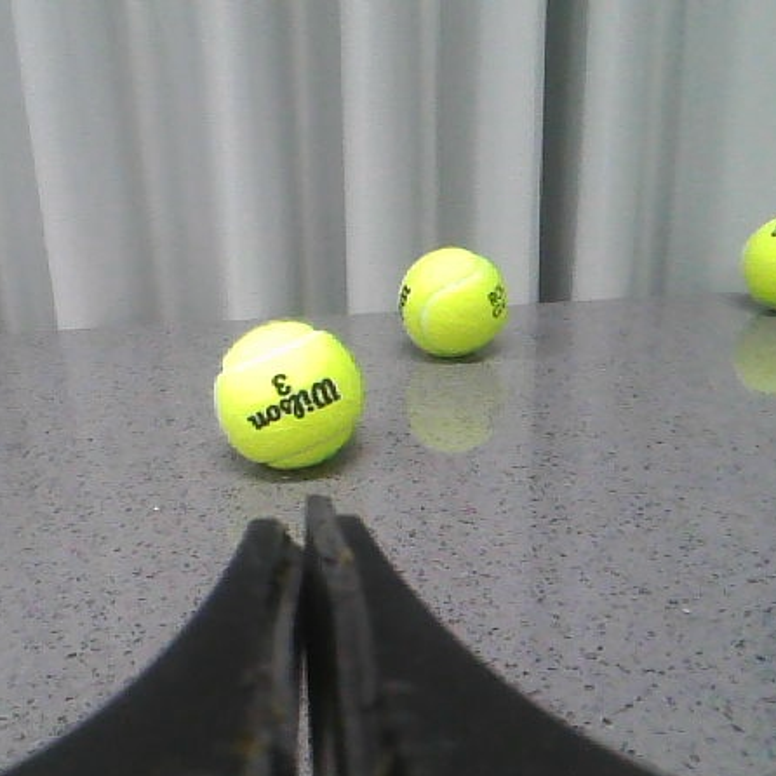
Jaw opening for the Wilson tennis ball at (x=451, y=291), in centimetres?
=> 6.4
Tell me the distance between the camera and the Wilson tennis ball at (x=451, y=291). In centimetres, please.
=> 51.0
